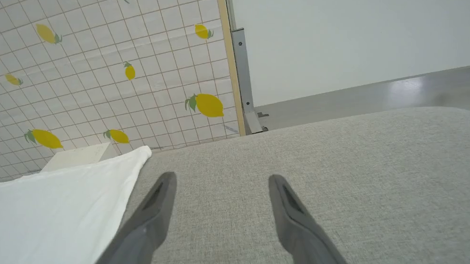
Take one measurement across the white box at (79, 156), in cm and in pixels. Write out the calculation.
Real size ~ 24.5 cm
Opposite edges: (47, 163), (115, 149)
Size in pixels = sqrt((115 - 47)**2 + (163 - 149)**2) = 69 px
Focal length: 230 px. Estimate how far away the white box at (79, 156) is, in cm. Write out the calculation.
Depth = focal length * real size / size in pixels = 230 * 24.5 / 69 = 81.7 cm
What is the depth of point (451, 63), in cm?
85.4
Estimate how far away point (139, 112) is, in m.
0.77
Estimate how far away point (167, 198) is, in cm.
9.5
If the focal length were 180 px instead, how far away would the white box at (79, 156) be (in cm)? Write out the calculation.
Depth = focal length * real size / size in pixels = 180 * 24.5 / 69 = 63.9 cm
